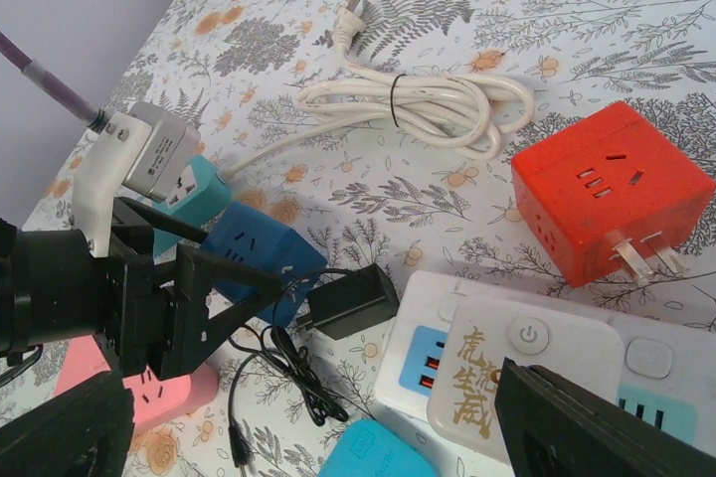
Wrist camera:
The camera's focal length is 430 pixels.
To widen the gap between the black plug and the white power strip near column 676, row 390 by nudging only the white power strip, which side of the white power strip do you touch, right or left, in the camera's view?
Left
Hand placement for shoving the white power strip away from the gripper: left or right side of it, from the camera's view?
Left
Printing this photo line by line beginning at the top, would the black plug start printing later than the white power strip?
No
